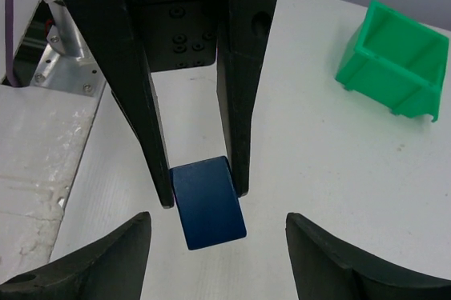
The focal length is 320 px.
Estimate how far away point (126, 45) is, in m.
0.116
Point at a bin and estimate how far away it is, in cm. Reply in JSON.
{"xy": [395, 54], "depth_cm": 54.5}
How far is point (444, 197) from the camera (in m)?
0.481
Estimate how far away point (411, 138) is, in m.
0.511
